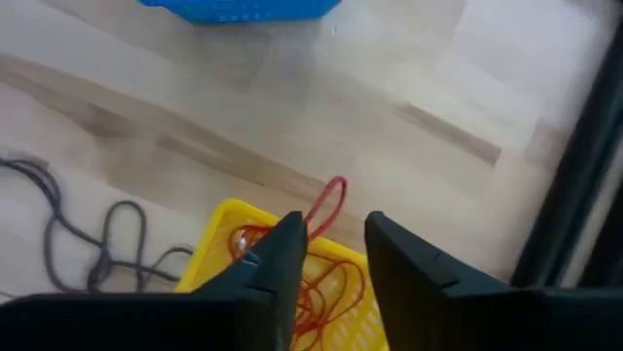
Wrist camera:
In the photo, do the fingertips sit to the right or to the left of the blue basket seen at column 210, row 16?
(1) right (2) left
(1)
In image coordinates, is the blue basket seen at column 210, row 16 located right or left of the yellow basket seen at column 353, row 332?
(1) left (2) right
(1)
Ignoring left and right, is the yellow basket seen at column 353, row 332 up or down from the blue basket seen at column 210, row 16 in the picture?
(1) up (2) down
(2)
